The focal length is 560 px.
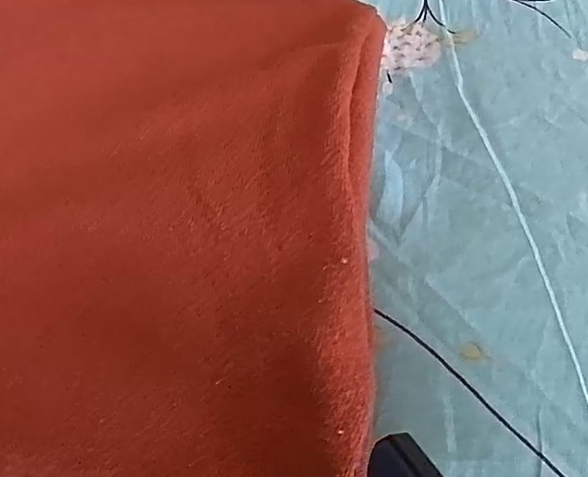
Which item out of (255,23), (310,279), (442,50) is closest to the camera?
(310,279)

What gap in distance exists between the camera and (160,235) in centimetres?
18.4

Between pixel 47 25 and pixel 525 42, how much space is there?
0.877 ft

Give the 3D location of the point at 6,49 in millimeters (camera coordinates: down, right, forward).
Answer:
(-101, -141, 243)

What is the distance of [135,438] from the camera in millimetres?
148

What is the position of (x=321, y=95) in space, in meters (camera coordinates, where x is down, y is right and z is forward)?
(-0.056, 0.013, 0.213)

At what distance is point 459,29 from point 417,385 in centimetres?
21.8

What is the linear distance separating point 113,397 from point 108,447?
0.054 ft

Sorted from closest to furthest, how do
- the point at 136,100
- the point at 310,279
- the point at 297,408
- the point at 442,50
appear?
the point at 297,408 < the point at 310,279 < the point at 136,100 < the point at 442,50

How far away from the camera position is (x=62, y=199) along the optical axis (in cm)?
19.2

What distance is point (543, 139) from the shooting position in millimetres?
242

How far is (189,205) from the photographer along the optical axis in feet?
0.619

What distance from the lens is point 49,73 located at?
0.231 m

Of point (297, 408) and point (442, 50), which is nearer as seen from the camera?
point (297, 408)

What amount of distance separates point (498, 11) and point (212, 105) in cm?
20.5

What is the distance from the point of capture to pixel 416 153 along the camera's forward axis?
249 millimetres

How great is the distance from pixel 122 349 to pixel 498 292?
135 mm

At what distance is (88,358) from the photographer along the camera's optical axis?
0.162 meters

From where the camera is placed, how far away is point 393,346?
0.620 ft

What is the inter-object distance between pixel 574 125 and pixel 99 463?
25.3 cm

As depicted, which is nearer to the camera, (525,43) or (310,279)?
(310,279)

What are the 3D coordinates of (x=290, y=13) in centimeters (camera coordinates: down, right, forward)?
(-11.1, 0.3, 26.0)
